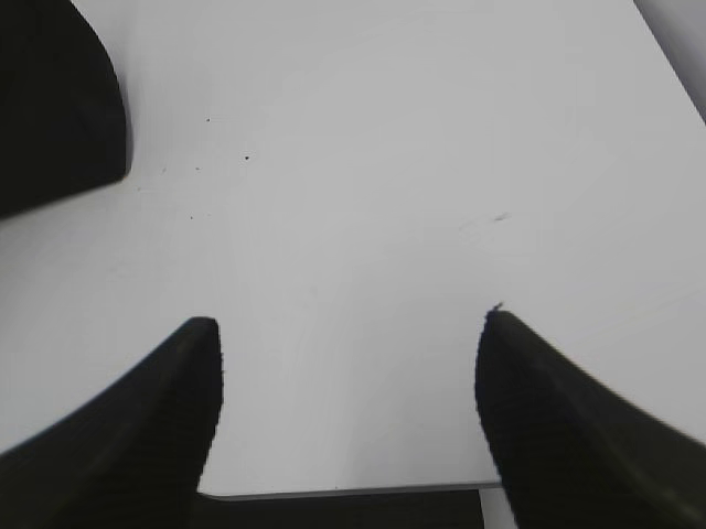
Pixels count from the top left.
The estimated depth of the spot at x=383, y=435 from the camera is 32 centimetres.
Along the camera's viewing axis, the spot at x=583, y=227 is 39 centimetres out.
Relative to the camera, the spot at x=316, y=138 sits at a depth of 47 centimetres.
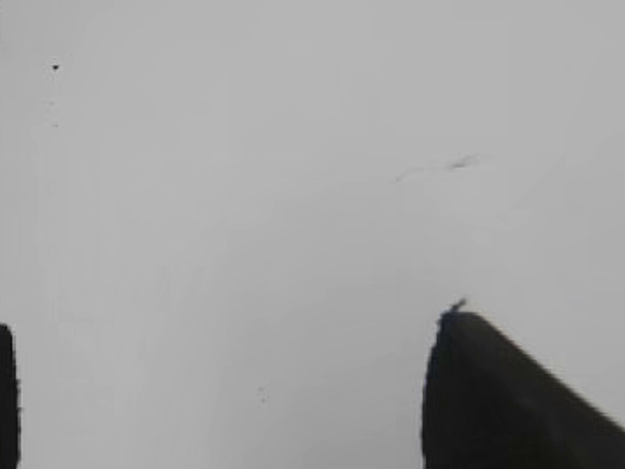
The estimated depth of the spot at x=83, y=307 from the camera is 37 centimetres.
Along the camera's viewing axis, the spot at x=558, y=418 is 9 centimetres out.
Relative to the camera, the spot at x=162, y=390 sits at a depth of 35 centimetres.
